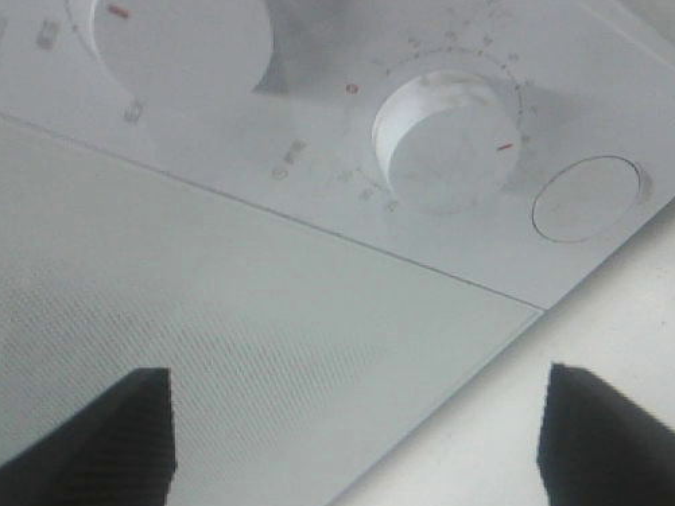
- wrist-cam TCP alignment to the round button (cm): 8 right, then 1 up
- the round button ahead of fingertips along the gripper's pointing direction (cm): 10
